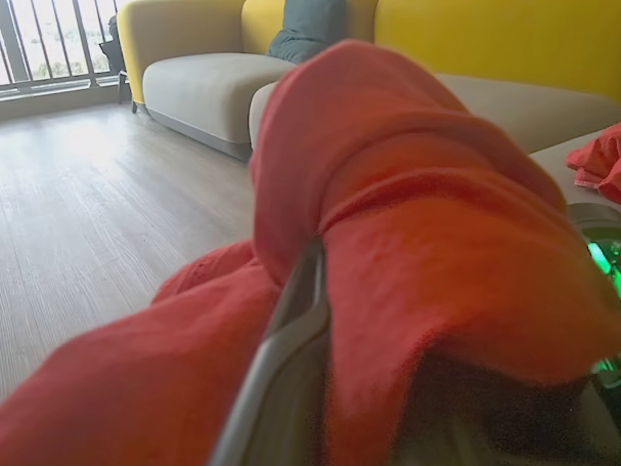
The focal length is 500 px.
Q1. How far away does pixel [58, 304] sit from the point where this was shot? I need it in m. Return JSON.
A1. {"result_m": 1.179}

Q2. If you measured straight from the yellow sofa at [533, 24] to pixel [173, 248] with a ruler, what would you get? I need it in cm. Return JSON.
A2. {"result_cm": 114.9}

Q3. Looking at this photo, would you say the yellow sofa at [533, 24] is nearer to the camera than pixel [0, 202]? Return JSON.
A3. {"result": true}

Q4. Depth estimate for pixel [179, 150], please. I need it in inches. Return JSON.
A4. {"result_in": 84.1}

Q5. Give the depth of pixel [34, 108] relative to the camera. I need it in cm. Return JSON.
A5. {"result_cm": 300.0}

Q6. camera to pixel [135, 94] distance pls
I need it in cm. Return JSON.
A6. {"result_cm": 267.0}

